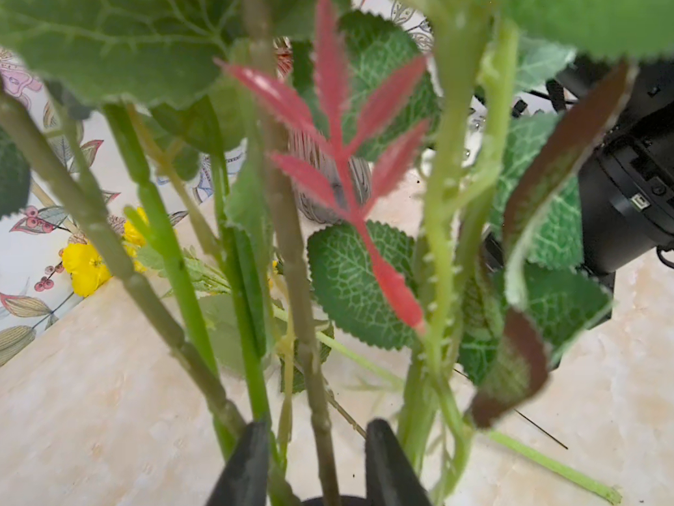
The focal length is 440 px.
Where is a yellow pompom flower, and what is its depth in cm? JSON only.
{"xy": [84, 264], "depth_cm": 54.2}
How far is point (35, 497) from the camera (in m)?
0.36
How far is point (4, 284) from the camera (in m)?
0.49
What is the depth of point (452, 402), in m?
0.09
